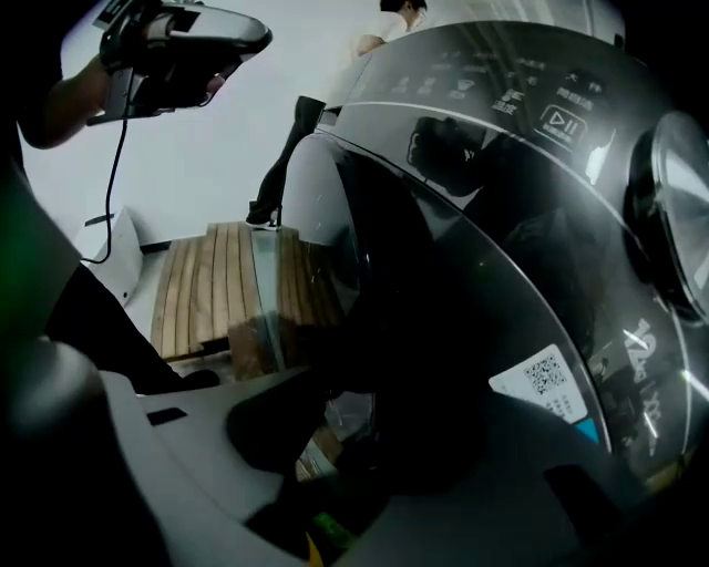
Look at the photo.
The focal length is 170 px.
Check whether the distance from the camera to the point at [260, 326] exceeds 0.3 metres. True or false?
True.

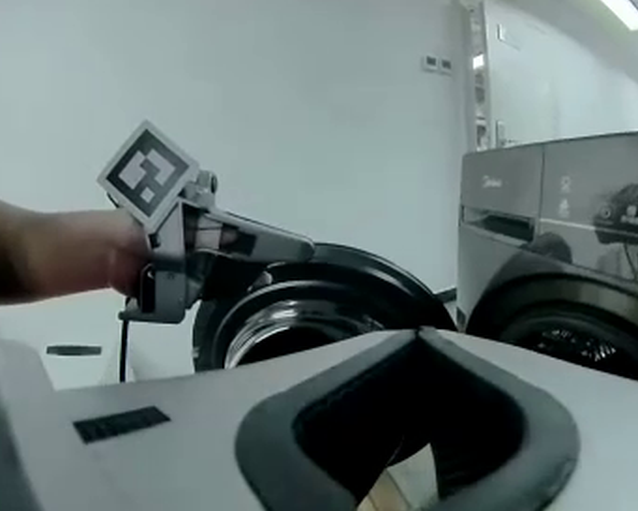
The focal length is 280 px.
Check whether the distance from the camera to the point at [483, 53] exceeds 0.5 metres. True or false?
True.

